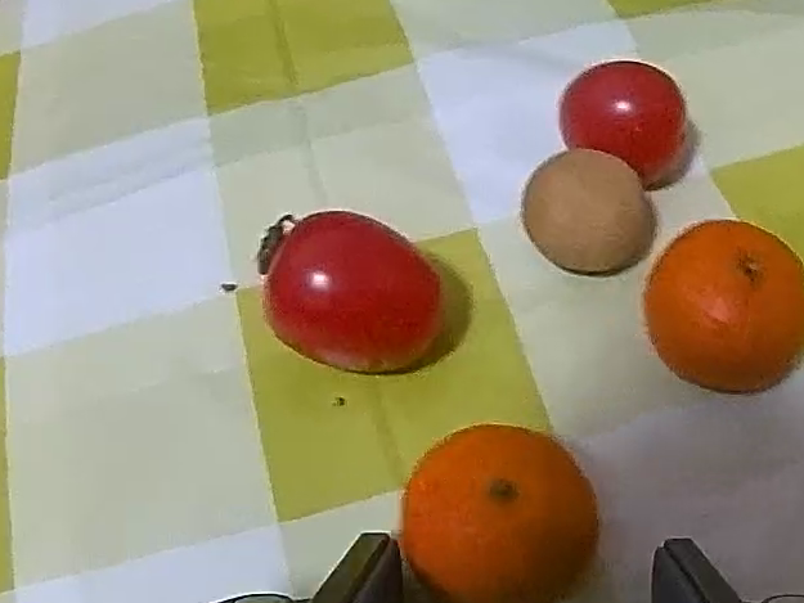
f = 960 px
Query: Give the horizontal direction the small brown fruit @ [588, 216] has to move in to be centred in the image.
Result: Left
Query: Imagine someone sliding the red tomato @ [353, 297] over to the orange fruit @ [495, 512]. Right or left, in the image?
Result: Right
Query: With an aperture of 5 cm, is the gripper wide enough for the small brown fruit @ [588, 216]? Write 1 for yes and 0 for no.
Result: 1
Query: In screen terms, is the orange fruit @ [495, 512] up or down from the red tomato @ [353, 297]?
Result: Down
Query: Moving the orange fruit @ [495, 512] toward the small brown fruit @ [588, 216]: up or down, as seen in the picture?
Result: Up
Query: Considering only width, is the red tomato @ [353, 297] too wide to pass between fingers opened to 4.8 cm? Write 1 for yes and 0 for no.
Result: 0
